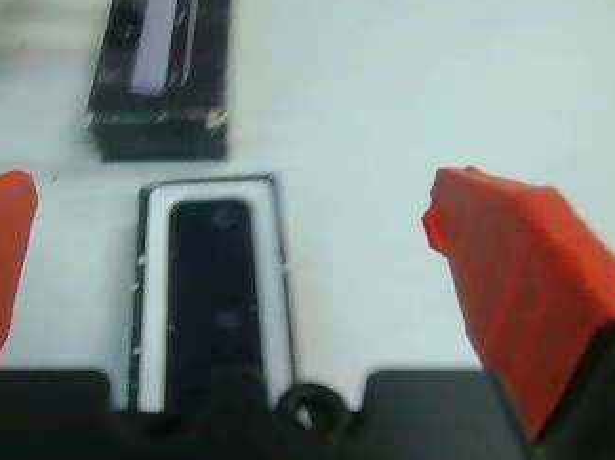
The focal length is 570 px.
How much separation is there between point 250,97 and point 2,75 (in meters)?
0.116

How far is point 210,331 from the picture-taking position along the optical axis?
0.167 metres

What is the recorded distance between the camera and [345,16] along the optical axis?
0.284 meters

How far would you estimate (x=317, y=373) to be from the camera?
0.184 metres

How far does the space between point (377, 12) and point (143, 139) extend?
0.464 ft

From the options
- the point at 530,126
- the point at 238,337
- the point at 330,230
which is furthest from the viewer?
the point at 530,126

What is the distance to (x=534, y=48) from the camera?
0.279 m

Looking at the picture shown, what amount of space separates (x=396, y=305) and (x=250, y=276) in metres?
0.055

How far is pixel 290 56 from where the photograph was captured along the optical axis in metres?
0.266

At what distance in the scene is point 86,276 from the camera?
196 mm

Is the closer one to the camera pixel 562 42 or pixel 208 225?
pixel 208 225

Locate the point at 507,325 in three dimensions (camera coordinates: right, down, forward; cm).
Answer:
(3.4, 1.7, 10.3)

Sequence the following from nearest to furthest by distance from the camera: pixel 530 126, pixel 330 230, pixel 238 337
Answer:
pixel 238 337 < pixel 330 230 < pixel 530 126

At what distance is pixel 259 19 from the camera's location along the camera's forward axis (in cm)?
28.0

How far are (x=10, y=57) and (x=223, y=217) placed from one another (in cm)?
15.1

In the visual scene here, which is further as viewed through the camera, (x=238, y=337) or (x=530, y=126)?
(x=530, y=126)

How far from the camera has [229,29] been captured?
232 millimetres

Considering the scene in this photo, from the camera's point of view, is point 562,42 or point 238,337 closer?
point 238,337

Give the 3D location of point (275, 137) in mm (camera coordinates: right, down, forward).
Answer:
(-14, -39, 238)

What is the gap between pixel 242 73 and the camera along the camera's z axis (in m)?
0.258

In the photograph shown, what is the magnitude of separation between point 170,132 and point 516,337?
0.499 ft

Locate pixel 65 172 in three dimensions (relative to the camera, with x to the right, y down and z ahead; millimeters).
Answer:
(-98, -24, 220)

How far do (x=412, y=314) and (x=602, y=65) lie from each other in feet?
0.523
